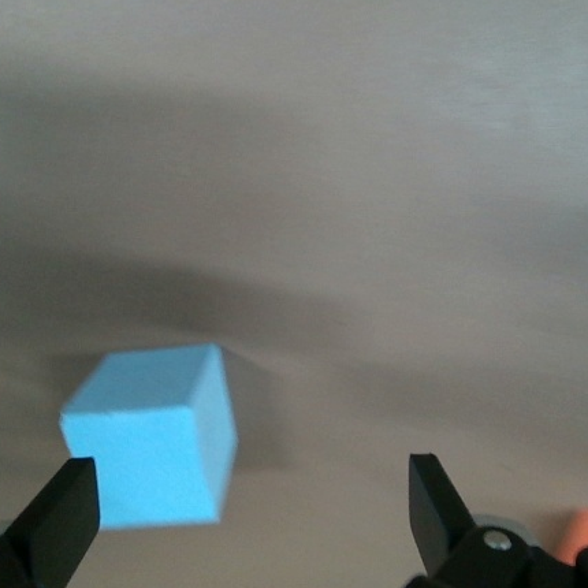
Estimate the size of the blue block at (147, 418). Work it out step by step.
Real size ≈ 8.4 cm
Edges: (141, 352), (157, 526)
Size in pixels = √((157 − 141)² + (526 − 352)²) = 175 px
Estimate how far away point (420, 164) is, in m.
0.243
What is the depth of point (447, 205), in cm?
24.8
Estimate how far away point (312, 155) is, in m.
0.245
